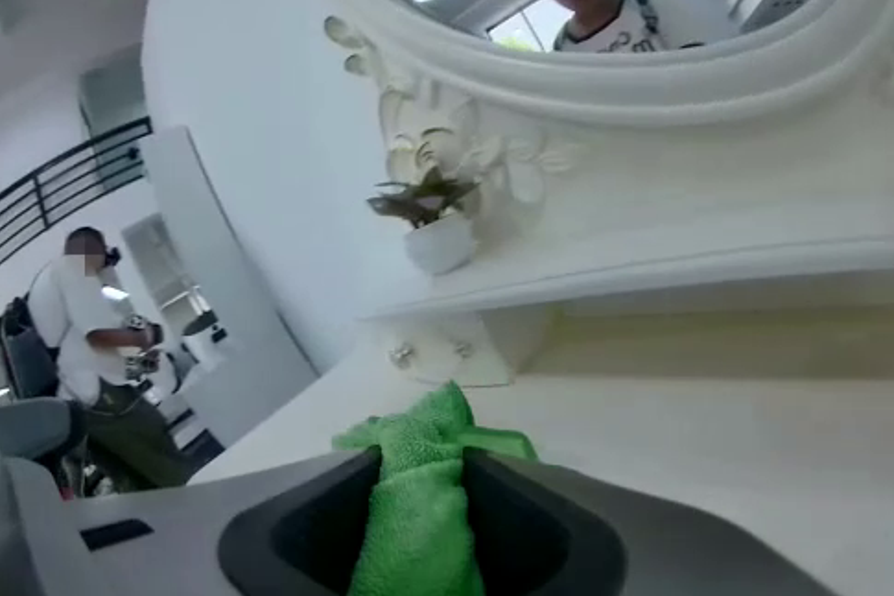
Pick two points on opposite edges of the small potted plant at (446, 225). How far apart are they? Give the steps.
True span: about 7.9 cm
Edge pixels: (414, 183), (470, 257)
Apparent span = sqrt((470 - 414)^2 + (257 - 183)^2) = 93 px
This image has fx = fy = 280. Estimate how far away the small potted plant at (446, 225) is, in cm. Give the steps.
Distance = focal length * true span / apparent span = 280 * 7.9 / 93 = 23.8 cm
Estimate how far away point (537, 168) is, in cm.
21.5
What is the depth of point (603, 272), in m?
0.12
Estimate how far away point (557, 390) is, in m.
0.19
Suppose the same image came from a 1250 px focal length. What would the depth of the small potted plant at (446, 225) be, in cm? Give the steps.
Distance = focal length * true span / apparent span = 1250 * 7.9 / 93 = 106.2 cm
